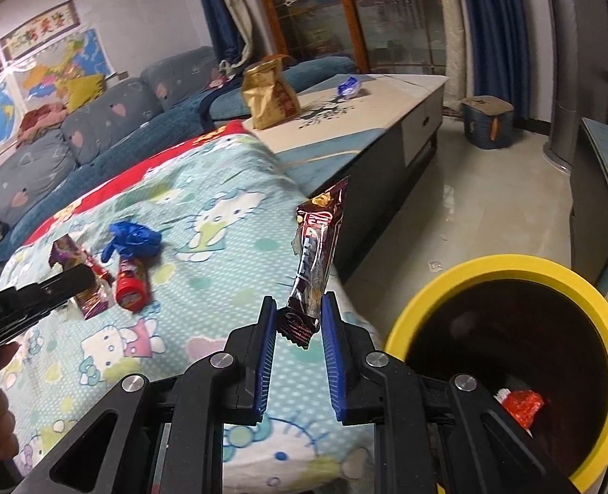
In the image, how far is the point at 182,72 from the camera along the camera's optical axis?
234.7cm

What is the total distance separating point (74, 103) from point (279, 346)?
2994mm

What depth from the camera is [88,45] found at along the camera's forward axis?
5.638 feet

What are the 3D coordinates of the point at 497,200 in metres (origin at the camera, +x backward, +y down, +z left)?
(-1.034, -0.190, -0.830)

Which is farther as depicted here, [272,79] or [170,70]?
[170,70]

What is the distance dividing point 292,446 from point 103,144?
2714 millimetres

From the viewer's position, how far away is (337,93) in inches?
46.35

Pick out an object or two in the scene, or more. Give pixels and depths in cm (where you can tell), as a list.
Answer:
- sofa [83, 140]: 184.1 cm
- gold bag [268, 93]: 93.2 cm
- red scrap [523, 404]
- dark brown snack wrapper [316, 253]: 12.6 cm
- blue wrapper [348, 86]: 106.6 cm
- low cabinet [388, 126]: 79.4 cm

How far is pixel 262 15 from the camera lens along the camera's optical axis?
203.7 cm

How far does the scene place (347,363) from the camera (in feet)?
0.254

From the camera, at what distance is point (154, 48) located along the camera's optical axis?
2.288 meters

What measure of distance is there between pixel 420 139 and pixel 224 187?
1.025m

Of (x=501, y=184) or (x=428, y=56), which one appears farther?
(x=428, y=56)

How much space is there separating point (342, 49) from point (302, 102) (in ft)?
4.645

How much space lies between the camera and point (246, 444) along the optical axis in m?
0.146

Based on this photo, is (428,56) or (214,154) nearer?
(214,154)

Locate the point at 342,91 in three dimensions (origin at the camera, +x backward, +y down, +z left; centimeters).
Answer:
(-108.9, -65.4, -16.8)

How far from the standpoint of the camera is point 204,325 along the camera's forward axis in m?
0.220
